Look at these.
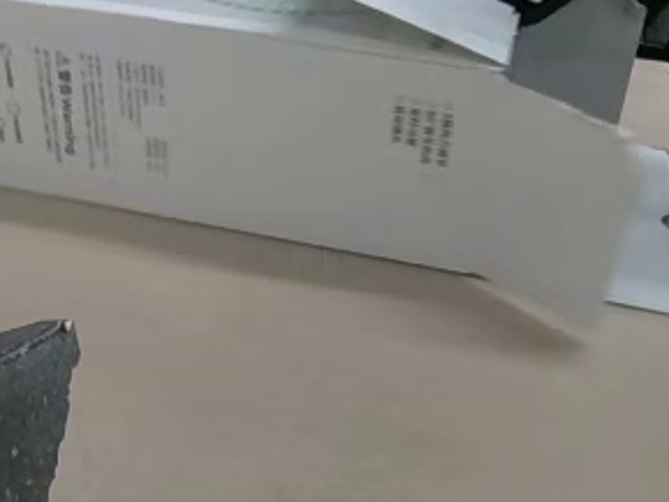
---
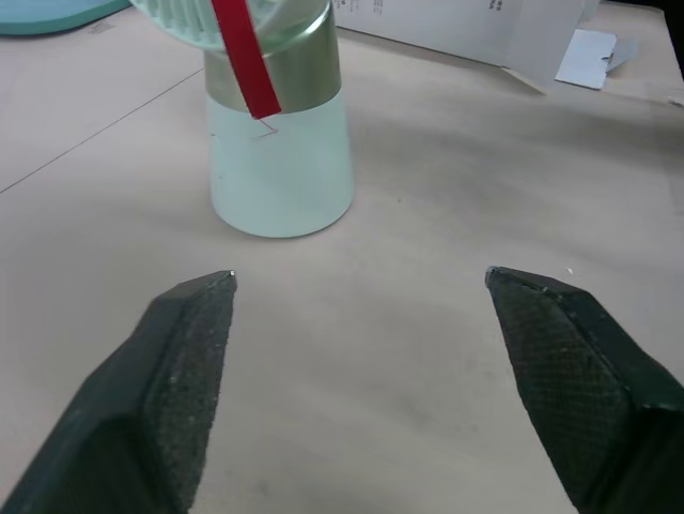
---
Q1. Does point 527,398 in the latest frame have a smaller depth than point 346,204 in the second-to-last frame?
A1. yes

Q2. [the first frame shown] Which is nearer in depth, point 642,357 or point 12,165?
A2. point 642,357

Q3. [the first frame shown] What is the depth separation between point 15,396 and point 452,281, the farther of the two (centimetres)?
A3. 28.1

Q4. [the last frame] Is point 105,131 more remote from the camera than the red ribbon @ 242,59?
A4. yes

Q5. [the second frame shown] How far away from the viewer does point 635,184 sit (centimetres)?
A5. 25.8

